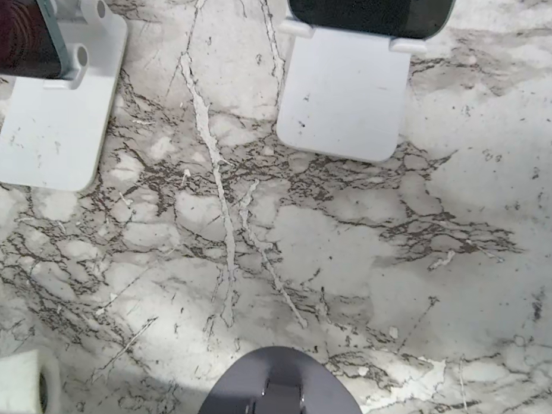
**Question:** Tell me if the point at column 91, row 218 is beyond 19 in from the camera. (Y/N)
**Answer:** N

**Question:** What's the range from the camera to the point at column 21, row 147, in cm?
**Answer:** Approximately 24.1 cm

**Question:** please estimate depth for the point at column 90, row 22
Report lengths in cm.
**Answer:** Approximately 24.7 cm

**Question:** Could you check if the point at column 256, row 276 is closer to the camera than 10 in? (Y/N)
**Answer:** Y

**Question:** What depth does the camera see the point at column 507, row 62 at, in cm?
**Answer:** Approximately 24.0 cm

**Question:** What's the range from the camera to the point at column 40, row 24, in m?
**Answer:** Approximately 0.185 m

